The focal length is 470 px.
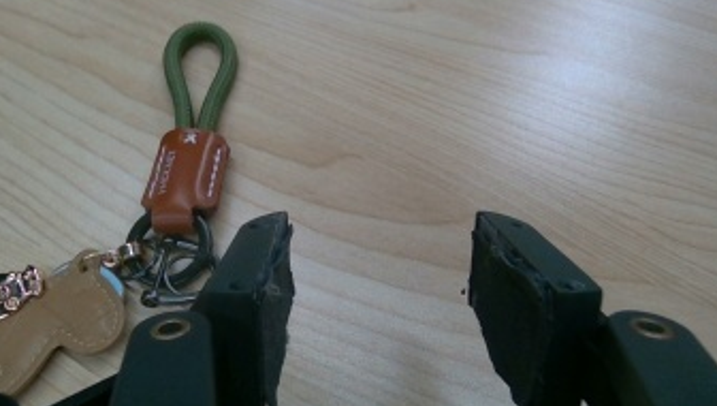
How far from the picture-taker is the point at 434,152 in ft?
0.589

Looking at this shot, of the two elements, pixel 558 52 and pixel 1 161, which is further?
pixel 558 52

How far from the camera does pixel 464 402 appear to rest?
0.427ft

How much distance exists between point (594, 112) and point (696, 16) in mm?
97

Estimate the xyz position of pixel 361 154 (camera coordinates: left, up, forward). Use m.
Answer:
(-0.001, 0.018, 0.177)

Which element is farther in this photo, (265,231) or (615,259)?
(615,259)

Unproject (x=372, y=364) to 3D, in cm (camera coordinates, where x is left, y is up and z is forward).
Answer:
(-0.4, -4.7, 13.4)

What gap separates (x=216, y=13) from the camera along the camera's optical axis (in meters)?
0.218

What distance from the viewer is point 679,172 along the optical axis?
182mm

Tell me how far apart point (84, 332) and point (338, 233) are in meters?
0.082

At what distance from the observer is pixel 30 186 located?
16.1 cm

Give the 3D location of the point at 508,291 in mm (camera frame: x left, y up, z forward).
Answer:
(-27, -16, 83)

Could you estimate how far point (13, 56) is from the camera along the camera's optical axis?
0.643ft

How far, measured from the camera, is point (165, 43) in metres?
0.205

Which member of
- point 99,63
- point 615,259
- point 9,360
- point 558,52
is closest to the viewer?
point 9,360

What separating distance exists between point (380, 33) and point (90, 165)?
135 millimetres

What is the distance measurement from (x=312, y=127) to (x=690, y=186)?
14.5cm

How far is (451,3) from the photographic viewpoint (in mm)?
232

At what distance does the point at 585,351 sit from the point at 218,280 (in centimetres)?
5.9

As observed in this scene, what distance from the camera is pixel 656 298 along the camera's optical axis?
0.152m

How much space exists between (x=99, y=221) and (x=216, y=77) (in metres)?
0.072

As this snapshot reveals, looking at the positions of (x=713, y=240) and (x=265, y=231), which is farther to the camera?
(x=713, y=240)

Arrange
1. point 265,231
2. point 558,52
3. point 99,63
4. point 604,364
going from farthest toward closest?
point 558,52
point 99,63
point 265,231
point 604,364
